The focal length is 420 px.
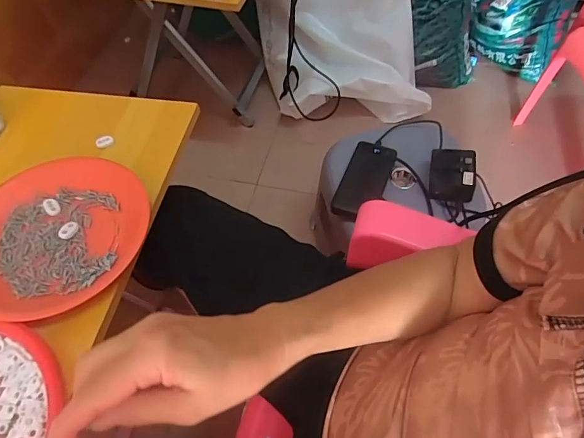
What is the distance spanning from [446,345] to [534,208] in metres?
0.129

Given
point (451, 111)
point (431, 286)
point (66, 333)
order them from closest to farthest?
point (431, 286) → point (66, 333) → point (451, 111)

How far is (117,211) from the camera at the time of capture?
1.627ft

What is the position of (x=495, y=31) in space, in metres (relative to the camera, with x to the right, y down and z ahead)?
(0.537, -0.494, 1.085)

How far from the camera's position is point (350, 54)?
3.607 feet

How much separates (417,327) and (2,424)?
1.221ft

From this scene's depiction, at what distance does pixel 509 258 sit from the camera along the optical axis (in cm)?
31.3

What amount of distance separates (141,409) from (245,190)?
85.6cm

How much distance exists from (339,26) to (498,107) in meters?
0.503

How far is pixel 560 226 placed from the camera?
276 millimetres

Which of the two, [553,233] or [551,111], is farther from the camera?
[551,111]

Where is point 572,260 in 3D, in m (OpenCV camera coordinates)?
(0.182, 0.027, 0.262)

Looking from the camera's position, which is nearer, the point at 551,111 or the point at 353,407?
the point at 353,407

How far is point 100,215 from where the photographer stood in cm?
49.8

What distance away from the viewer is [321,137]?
1146 millimetres

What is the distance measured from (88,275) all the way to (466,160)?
1.849ft

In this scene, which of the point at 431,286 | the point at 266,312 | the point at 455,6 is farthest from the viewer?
the point at 455,6

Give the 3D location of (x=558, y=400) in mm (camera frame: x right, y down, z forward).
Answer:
(135, 92, 206)

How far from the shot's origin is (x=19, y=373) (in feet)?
1.310

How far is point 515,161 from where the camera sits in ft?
3.663

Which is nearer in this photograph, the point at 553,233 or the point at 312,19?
the point at 553,233

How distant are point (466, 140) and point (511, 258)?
94.2 cm

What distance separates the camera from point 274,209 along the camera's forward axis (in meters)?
1.077
